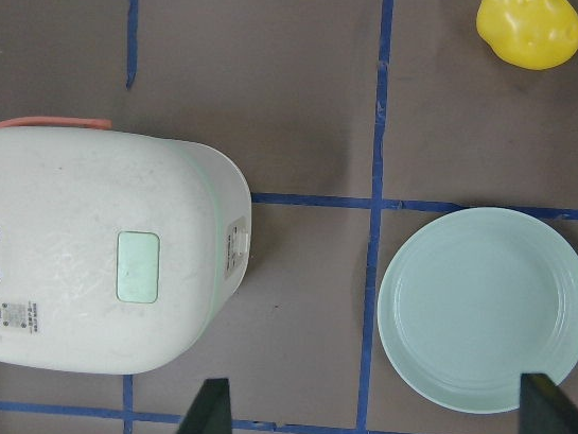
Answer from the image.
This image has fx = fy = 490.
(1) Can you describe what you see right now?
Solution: I see a rounded white appliance that looks like a rice cooker, a pale round plate and part of a shiny yellow object on a grey-brown surface marked with blue tape lines, with the dark tips of my gripper at the bottom edge.
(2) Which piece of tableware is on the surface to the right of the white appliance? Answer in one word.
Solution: Plate
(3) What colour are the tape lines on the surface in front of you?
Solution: Dark blue
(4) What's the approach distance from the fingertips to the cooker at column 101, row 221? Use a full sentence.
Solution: The remaining forward travel before the fingers are even with the cooker at column 101, row 221 is 0.153 m.
